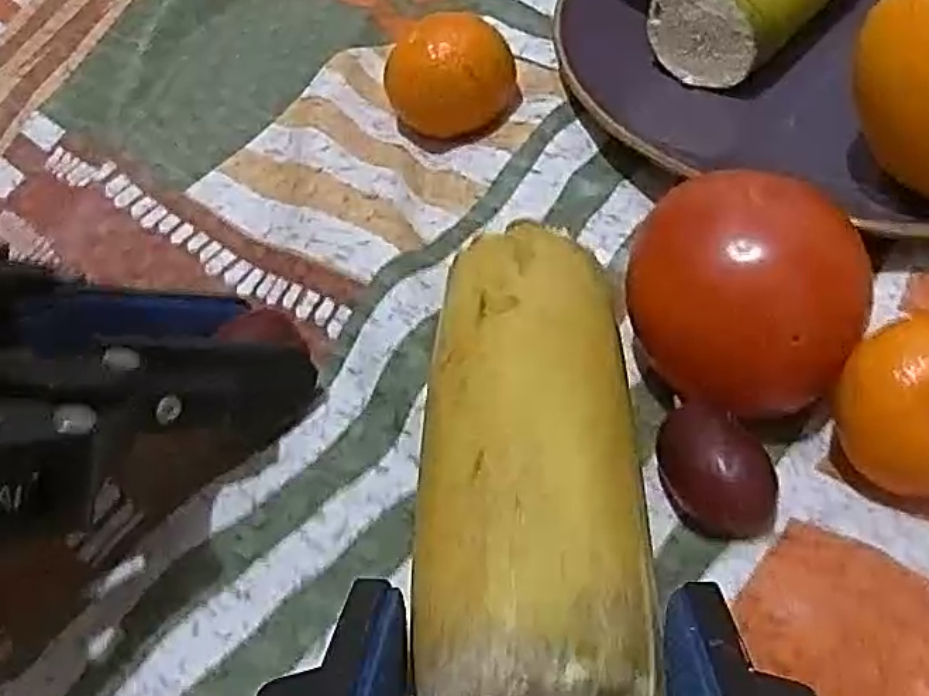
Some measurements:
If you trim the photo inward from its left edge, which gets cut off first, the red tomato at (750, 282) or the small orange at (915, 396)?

the red tomato

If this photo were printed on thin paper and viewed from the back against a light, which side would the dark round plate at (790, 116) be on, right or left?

left

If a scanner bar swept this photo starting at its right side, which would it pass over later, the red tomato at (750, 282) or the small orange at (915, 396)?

the red tomato

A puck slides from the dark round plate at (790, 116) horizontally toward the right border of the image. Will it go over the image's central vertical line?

no

